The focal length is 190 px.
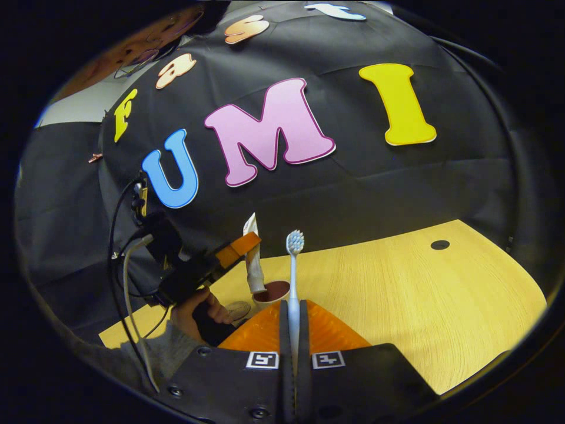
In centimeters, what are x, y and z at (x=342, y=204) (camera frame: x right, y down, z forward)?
(17.6, -2.5, 53.7)

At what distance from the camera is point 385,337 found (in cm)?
18.8

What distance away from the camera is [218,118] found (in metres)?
0.519

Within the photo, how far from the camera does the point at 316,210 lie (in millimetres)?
567

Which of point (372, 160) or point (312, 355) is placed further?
point (372, 160)

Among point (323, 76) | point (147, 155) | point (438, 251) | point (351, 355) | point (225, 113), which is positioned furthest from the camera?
point (147, 155)

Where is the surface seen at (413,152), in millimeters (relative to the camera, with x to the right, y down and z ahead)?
(359, -192, 406)

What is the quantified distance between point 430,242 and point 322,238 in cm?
34.5

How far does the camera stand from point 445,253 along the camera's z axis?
31.1 cm

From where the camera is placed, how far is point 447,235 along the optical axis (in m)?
0.373

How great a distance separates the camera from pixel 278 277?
20.89 inches

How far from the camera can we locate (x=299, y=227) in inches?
24.09

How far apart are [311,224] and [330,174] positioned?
192 millimetres

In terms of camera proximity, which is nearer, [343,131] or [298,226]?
[343,131]

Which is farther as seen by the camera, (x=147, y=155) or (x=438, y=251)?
(x=147, y=155)

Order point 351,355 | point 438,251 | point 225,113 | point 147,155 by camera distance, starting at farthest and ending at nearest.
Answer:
point 147,155
point 225,113
point 438,251
point 351,355

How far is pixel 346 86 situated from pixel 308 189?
37.0 centimetres

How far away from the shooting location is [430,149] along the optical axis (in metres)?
0.381

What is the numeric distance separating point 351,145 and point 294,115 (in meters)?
0.184

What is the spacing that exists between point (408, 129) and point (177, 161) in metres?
0.771

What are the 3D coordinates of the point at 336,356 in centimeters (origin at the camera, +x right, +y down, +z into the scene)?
(2.3, 7.3, 5.7)

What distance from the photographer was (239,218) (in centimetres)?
66.1

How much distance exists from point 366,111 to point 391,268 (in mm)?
464
